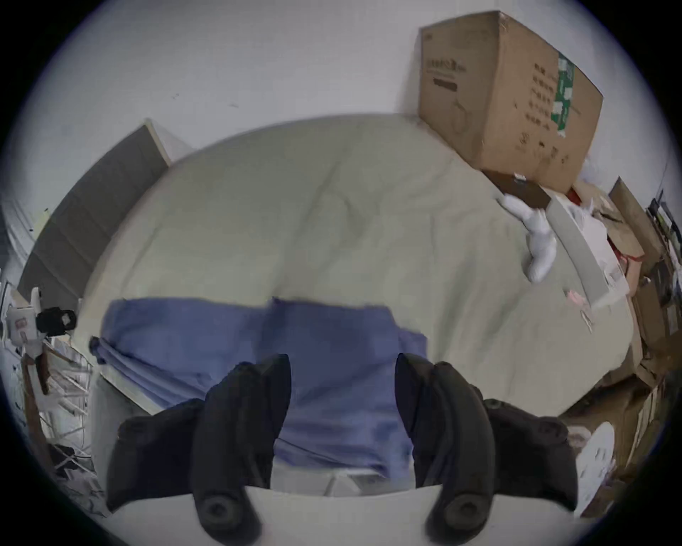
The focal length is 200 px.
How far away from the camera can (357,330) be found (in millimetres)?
240

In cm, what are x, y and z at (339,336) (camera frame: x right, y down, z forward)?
(-0.2, 7.7, 23.8)

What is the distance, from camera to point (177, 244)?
1.235ft

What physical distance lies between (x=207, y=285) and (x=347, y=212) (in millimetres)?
284

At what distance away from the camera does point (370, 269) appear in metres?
0.290

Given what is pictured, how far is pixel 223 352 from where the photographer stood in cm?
23.4

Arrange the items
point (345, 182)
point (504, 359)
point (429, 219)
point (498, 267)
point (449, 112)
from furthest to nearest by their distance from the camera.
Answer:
point (449, 112) → point (345, 182) → point (429, 219) → point (498, 267) → point (504, 359)

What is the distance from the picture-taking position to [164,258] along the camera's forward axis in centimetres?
35.9

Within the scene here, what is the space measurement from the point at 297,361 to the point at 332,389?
0.175ft

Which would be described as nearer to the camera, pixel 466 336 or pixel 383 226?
pixel 466 336

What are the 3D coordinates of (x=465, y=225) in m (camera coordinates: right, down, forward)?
(0.233, -0.089, 0.326)

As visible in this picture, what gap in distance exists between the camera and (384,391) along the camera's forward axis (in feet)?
0.645

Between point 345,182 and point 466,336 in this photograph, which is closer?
point 466,336

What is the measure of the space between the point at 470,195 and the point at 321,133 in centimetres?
55.8

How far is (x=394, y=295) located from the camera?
265 millimetres

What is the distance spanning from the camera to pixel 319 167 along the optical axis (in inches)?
18.44

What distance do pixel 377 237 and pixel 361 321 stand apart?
0.143 metres

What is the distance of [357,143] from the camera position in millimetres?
543

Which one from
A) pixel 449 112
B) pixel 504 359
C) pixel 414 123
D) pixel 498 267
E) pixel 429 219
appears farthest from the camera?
pixel 414 123

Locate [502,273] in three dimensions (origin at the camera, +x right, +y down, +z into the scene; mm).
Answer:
(268, 1, 266)

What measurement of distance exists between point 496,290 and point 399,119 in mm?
839

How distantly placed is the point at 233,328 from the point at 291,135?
0.735 metres

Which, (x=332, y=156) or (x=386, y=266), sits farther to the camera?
(x=332, y=156)
